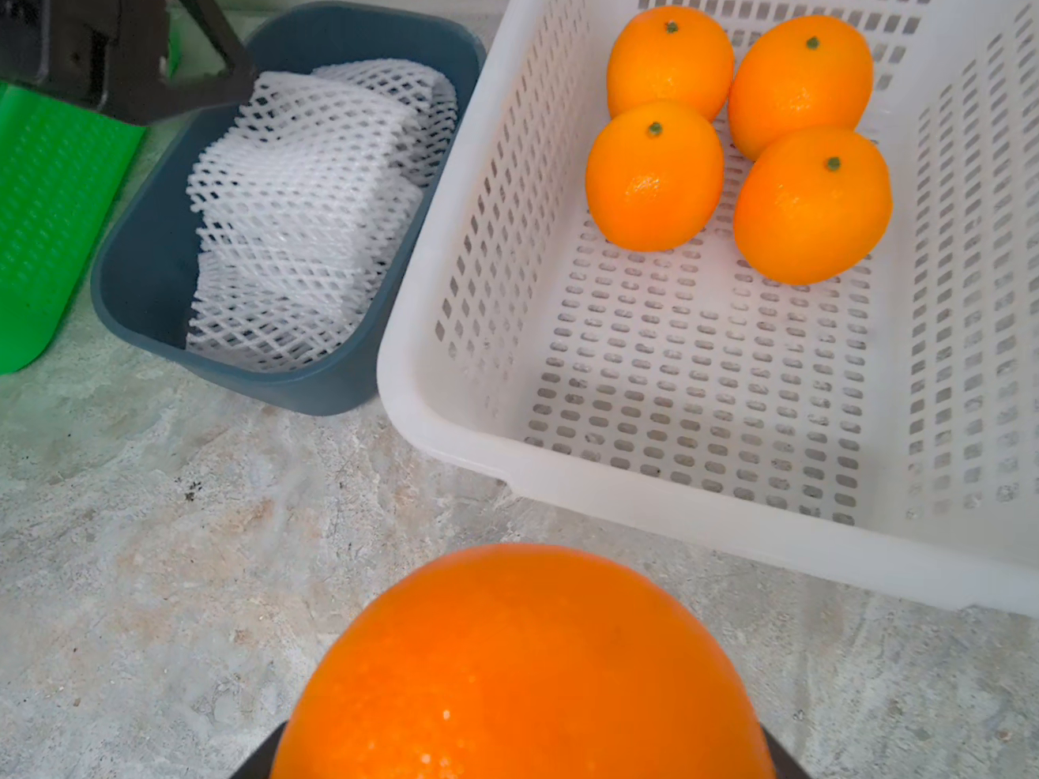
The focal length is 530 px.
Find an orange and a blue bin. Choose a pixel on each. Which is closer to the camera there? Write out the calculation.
Orange: pixel (525, 732), depth: about 6.3 cm
Blue bin: pixel (145, 271), depth: about 29.5 cm
Comparison: 6.3 < 29.5
Answer: orange
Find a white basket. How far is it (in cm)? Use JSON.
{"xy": [946, 400], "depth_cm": 25.4}
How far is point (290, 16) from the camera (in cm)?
34.2
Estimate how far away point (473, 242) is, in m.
0.240
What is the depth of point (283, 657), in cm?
27.5
